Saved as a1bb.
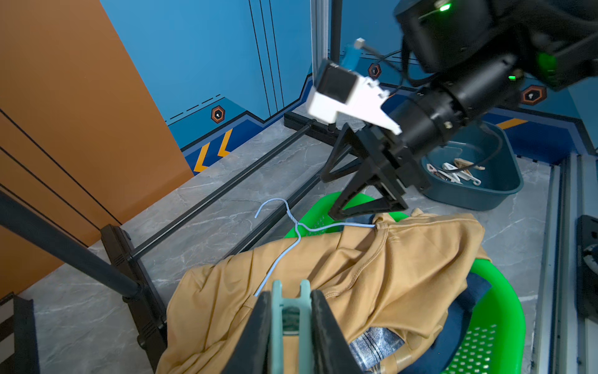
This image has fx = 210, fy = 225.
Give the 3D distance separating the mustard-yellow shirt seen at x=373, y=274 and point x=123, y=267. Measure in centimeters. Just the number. 42.0
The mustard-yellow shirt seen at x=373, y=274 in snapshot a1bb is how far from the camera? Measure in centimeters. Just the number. 23.5
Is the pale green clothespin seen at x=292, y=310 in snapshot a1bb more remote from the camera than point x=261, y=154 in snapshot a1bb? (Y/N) N.
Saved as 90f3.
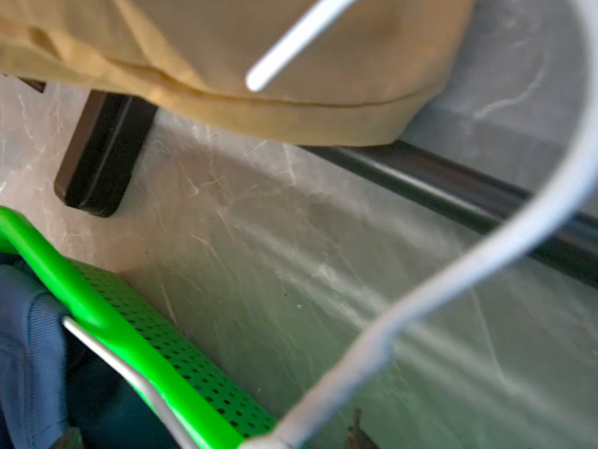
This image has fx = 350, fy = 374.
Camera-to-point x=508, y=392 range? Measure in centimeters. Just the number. 16.7
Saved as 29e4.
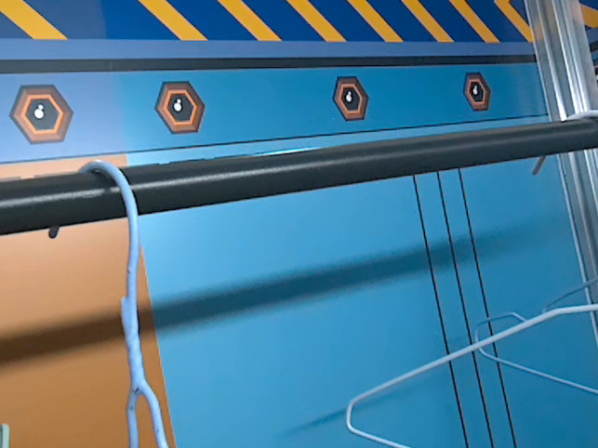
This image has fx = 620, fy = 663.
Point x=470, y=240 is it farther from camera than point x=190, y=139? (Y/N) Y.
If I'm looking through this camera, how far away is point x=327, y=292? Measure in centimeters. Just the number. 60.0
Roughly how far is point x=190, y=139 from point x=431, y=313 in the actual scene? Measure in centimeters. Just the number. 31.3
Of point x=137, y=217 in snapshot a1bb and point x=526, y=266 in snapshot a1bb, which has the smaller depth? point x=526, y=266 in snapshot a1bb
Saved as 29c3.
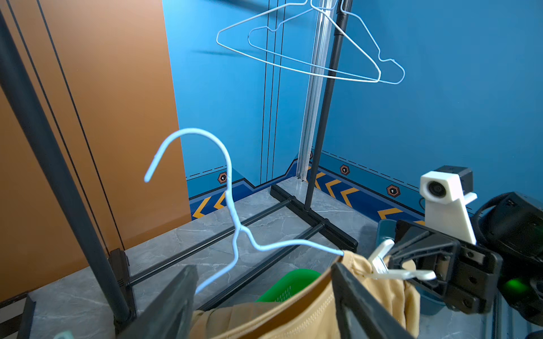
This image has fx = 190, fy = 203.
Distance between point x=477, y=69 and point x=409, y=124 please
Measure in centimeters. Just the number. 18.7
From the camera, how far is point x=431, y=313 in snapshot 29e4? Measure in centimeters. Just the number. 67.7
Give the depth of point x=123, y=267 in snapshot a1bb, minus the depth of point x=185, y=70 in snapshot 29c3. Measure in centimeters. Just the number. -13.2
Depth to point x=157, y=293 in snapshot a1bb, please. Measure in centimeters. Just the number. 37.3
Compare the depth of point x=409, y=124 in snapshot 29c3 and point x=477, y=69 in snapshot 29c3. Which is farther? point x=409, y=124 in snapshot 29c3
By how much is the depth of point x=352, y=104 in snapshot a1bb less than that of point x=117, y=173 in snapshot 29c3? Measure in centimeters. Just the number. 29.3
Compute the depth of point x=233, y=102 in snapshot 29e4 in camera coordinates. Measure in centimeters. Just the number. 56.5
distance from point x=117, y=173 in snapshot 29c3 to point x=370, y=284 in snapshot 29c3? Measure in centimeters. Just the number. 57.8
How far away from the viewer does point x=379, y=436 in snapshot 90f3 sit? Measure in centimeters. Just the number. 17.9
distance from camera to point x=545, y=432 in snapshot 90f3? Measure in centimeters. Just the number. 16.2
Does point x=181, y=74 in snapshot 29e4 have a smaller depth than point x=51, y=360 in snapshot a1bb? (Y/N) N.
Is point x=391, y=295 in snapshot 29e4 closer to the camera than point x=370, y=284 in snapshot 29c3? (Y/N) N.
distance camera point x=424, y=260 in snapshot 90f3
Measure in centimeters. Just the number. 18.4
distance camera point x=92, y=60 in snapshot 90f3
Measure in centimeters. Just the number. 5.9
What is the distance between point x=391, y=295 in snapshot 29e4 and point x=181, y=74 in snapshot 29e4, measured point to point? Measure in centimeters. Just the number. 29.4
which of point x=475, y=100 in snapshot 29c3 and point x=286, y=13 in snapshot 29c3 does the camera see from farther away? point x=286, y=13 in snapshot 29c3
